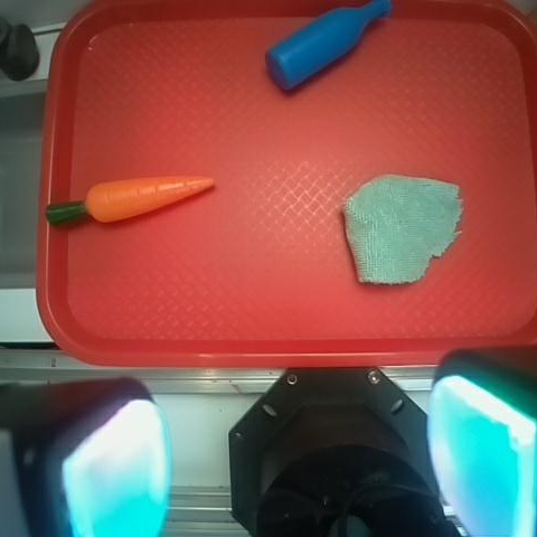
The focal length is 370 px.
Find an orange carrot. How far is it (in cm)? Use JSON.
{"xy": [139, 198], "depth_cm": 27.3}
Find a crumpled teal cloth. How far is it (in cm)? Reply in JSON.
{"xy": [402, 228], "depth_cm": 28.7}
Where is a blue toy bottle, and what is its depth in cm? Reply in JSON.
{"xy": [322, 43], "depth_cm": 28.0}
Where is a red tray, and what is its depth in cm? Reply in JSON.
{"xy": [297, 324], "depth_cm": 28.8}
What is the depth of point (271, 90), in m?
0.297
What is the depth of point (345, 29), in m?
0.283
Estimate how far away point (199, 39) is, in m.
0.298
